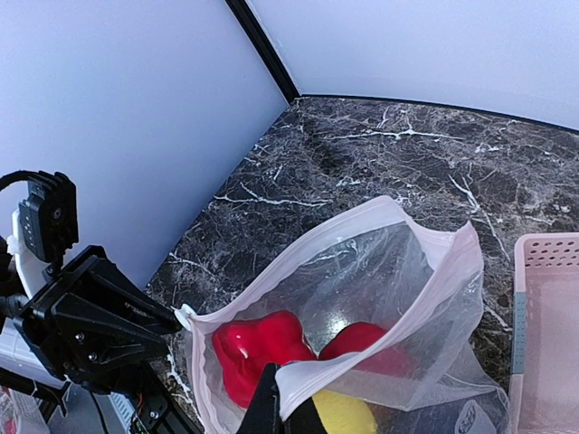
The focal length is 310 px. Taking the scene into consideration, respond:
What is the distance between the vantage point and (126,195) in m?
0.586

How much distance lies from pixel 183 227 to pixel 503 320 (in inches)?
25.73

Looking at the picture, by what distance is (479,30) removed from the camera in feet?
1.217

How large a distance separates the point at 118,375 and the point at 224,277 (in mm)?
257

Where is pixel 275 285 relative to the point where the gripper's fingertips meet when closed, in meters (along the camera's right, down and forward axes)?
(-0.004, -0.011, 0.092)

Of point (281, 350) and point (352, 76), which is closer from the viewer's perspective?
point (281, 350)

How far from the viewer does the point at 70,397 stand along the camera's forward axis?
0.522m

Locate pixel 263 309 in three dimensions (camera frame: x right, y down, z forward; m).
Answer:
(-0.011, 0.059, 0.191)

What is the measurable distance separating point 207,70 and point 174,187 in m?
0.279

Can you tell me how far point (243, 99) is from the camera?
0.733 m

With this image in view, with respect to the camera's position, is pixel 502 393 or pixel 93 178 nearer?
pixel 502 393

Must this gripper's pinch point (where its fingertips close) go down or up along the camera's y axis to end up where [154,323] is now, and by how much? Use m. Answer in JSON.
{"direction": "down", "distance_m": 0.022}

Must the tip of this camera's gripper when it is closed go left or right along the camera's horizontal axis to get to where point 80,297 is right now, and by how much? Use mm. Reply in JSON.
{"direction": "left", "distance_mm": 132}

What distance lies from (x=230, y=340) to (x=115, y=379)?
383 millimetres

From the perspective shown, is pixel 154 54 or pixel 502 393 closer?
pixel 502 393

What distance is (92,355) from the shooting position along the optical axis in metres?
0.176

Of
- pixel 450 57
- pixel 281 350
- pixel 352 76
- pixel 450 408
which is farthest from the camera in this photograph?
pixel 352 76

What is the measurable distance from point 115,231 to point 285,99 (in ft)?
1.850

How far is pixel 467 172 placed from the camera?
42.2 centimetres

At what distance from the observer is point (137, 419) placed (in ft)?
1.381

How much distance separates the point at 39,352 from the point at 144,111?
0.531 metres

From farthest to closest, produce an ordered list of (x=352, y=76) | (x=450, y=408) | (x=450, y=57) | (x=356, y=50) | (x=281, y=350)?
(x=352, y=76) → (x=356, y=50) → (x=450, y=57) → (x=450, y=408) → (x=281, y=350)

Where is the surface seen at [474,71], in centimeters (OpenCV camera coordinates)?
(34.8, -26.2, 44.0)

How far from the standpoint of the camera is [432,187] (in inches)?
17.29

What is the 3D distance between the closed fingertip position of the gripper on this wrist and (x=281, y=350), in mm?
74

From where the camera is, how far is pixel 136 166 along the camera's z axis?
588 mm

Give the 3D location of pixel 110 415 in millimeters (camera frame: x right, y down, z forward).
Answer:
(-328, 382, 450)
